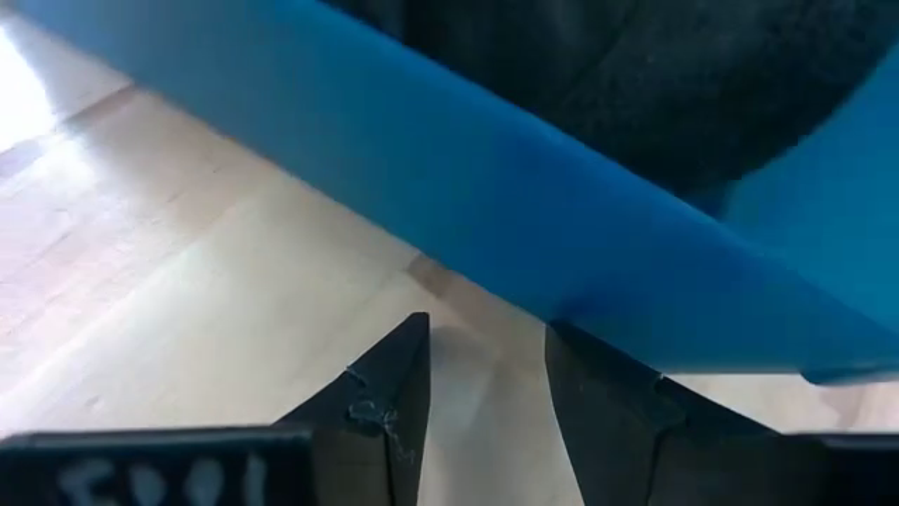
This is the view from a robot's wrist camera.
How much should the end effector move right or left, up or down, and forward or back to get to the blue bin near 441,162?
A) left by 12 mm, down by 44 mm, back by 19 mm
B) left by 12 mm, up by 44 mm, back by 19 mm
=> B)
